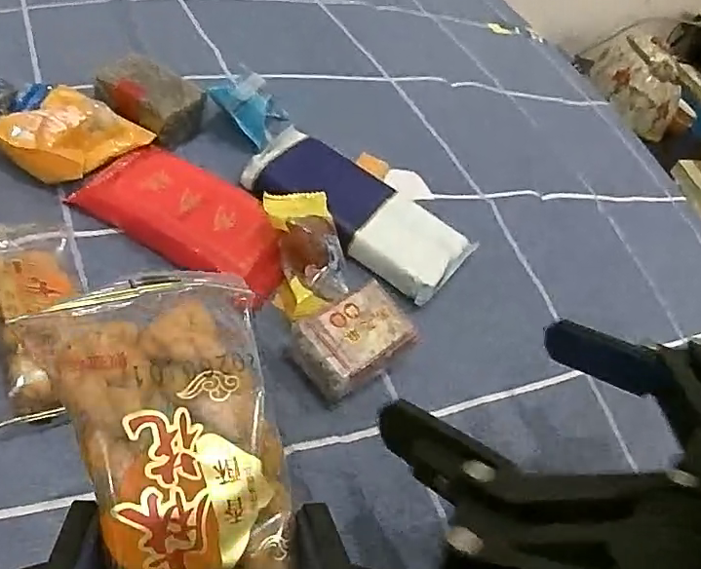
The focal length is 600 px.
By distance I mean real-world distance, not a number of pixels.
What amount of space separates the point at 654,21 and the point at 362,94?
757 millimetres

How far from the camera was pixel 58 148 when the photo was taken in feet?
0.873

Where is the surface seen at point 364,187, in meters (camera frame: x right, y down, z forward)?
(0.009, -0.052, 0.324)

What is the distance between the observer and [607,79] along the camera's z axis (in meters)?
0.734

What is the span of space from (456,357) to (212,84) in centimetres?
22.9

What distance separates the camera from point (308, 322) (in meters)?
0.245

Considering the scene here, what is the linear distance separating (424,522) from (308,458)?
5.6cm

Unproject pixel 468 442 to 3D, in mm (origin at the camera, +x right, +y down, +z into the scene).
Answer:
(35, 44, 166)

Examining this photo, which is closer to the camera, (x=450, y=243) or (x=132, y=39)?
(x=450, y=243)

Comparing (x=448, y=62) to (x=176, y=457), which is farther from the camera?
(x=448, y=62)

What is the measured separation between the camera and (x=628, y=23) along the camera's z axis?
85.1 centimetres

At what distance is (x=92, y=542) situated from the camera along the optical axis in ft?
0.300

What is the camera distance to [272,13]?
463 millimetres

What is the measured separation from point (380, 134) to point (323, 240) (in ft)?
0.493

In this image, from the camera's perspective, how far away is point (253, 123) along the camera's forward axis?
33.3 centimetres

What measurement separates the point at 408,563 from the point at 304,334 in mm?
101

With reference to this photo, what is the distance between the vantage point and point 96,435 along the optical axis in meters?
0.104

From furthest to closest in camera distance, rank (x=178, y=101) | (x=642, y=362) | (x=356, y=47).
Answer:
(x=356, y=47) → (x=178, y=101) → (x=642, y=362)

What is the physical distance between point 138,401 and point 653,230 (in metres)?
0.461

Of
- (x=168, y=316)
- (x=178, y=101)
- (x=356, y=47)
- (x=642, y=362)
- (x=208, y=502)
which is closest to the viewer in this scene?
(x=208, y=502)

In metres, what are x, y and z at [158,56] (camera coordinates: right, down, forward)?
(-0.122, -0.160, 0.375)

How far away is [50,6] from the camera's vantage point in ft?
1.270
